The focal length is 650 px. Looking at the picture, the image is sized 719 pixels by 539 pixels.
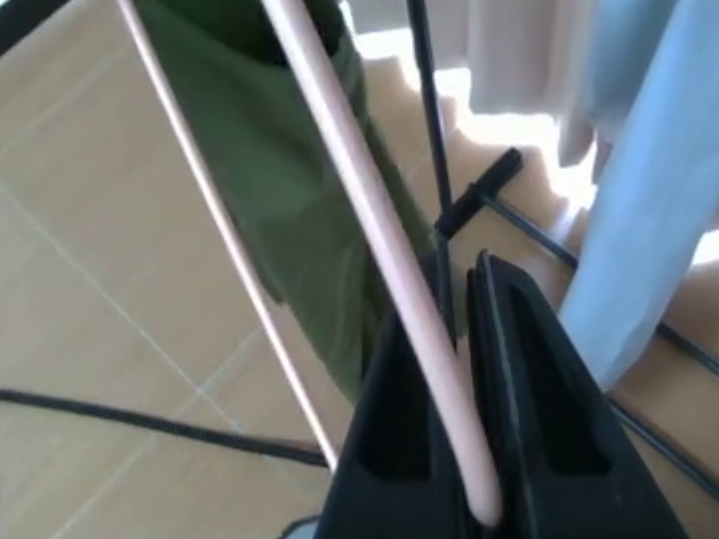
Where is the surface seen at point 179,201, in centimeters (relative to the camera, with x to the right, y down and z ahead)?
(-36.2, -13.7, 136.7)

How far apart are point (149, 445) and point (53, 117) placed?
811 mm

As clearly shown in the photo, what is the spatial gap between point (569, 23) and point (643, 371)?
0.542m

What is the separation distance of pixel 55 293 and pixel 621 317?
47.21 inches

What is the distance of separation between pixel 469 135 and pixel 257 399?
24.52 inches

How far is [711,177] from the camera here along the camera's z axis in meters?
0.324

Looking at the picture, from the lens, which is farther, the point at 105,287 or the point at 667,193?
the point at 105,287

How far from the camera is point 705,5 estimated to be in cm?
24.1

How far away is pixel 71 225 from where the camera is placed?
141.1 centimetres

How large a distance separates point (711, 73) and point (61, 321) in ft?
4.259

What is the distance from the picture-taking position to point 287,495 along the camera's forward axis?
1074mm

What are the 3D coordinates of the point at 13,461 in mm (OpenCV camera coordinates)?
(-631, 353, 1228)

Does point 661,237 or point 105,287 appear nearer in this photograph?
point 661,237

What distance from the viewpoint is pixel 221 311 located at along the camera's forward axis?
4.089ft

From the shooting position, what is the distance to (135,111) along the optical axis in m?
1.481

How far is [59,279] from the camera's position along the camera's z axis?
1365mm

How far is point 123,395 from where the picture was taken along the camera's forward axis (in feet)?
4.021

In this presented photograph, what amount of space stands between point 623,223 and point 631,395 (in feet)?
2.286

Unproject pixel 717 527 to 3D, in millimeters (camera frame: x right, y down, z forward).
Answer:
(511, 368, 873)

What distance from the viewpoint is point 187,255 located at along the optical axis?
4.310ft
